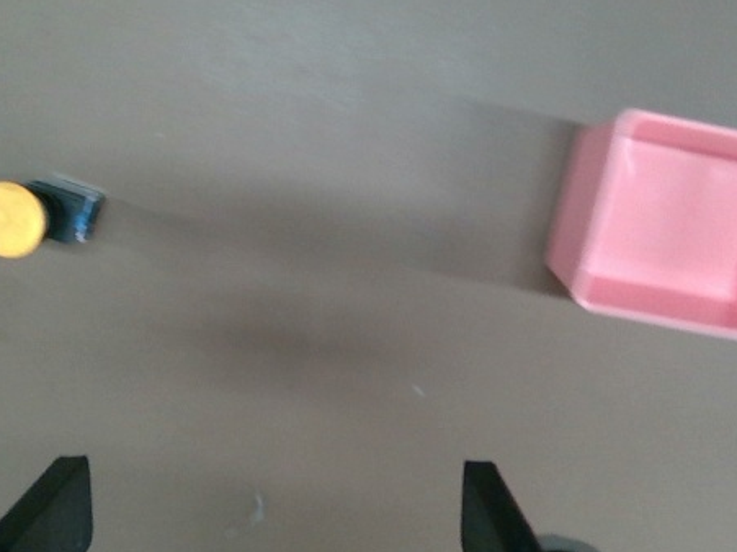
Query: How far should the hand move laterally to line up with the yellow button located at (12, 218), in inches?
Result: left 6 inches
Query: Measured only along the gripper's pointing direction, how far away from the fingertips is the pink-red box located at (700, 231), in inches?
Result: 10 inches
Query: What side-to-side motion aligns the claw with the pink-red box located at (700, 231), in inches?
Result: right 10 inches
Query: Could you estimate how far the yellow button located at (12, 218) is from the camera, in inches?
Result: 13 inches
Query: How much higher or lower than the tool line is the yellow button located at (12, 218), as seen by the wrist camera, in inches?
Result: up 2 inches
